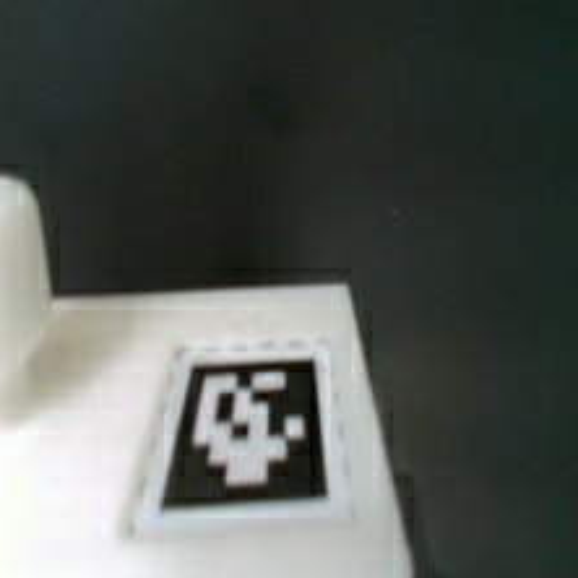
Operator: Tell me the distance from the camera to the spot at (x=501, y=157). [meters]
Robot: 0.128
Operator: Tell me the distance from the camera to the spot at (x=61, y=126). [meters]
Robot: 0.119
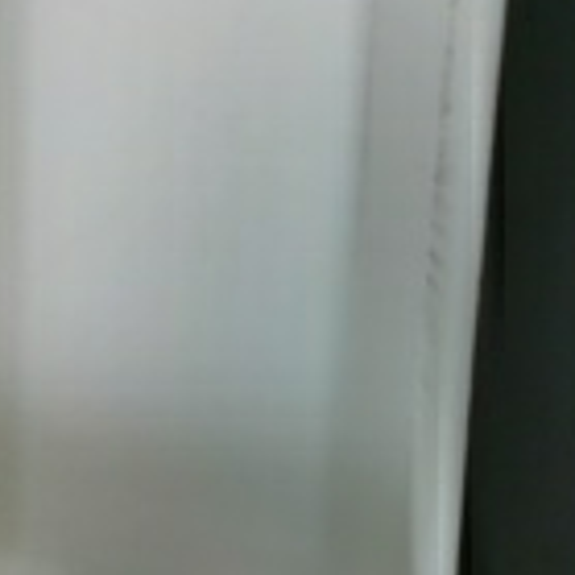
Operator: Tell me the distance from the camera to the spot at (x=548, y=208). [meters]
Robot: 0.215
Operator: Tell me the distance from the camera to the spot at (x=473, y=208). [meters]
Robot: 0.216
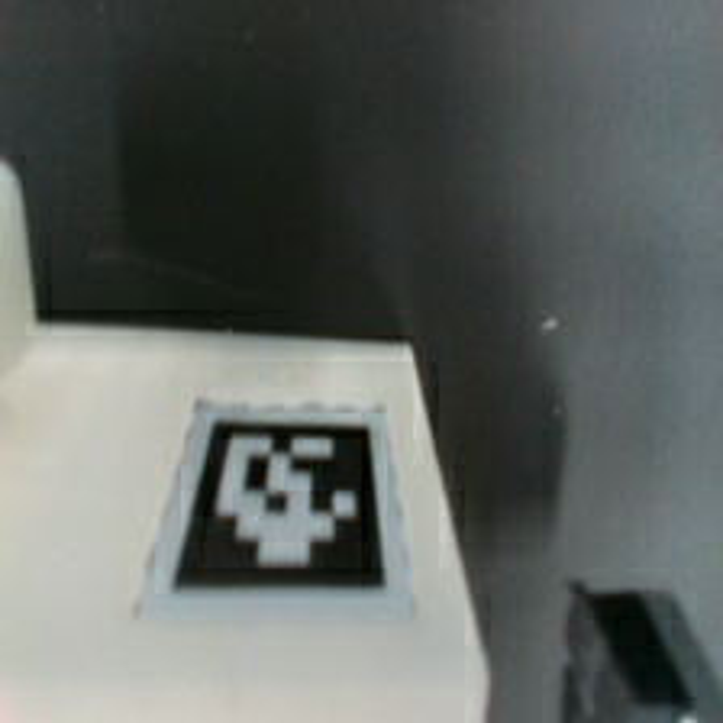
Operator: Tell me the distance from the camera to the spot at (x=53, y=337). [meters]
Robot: 0.076
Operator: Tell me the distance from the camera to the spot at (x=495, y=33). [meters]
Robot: 0.074
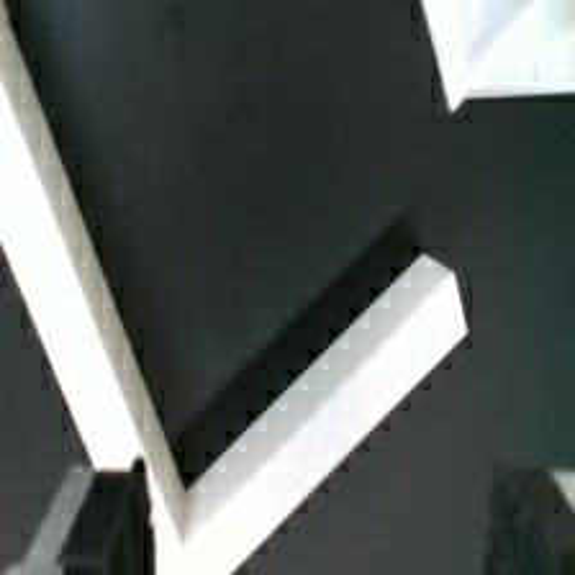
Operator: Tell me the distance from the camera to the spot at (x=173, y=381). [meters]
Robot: 0.210
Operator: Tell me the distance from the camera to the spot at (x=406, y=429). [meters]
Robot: 0.243
